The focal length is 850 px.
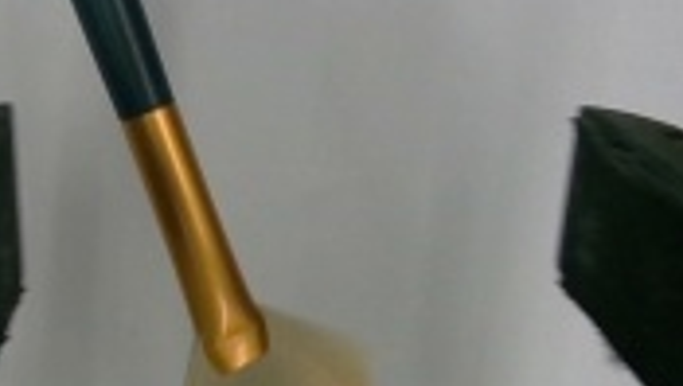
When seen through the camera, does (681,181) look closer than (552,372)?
Yes

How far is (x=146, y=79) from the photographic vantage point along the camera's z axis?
0.097 meters

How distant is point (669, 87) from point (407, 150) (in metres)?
0.068

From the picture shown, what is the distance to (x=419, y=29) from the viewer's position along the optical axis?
0.176 metres

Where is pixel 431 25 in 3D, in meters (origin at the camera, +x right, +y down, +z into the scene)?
(0.018, -0.035, 0.177)

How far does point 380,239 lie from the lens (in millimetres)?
180

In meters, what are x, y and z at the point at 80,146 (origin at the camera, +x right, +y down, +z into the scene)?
(-0.048, -0.008, 0.151)

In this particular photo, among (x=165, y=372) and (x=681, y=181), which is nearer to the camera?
(x=681, y=181)

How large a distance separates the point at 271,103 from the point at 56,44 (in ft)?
0.140

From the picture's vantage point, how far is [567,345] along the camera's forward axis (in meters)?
0.205

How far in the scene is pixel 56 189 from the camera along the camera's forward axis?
0.150 metres

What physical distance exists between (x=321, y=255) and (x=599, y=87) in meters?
0.074

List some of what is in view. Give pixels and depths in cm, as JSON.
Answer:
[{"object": "gold ferrule", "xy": [189, 239], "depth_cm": 10.3}, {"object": "fan brush", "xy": [150, 103], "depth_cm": 9.8}]

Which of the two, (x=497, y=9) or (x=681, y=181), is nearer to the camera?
(x=681, y=181)

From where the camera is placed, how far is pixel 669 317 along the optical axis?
86 millimetres

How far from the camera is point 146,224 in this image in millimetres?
158

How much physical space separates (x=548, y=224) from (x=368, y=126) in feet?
0.164

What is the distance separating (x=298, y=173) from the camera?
0.170 meters
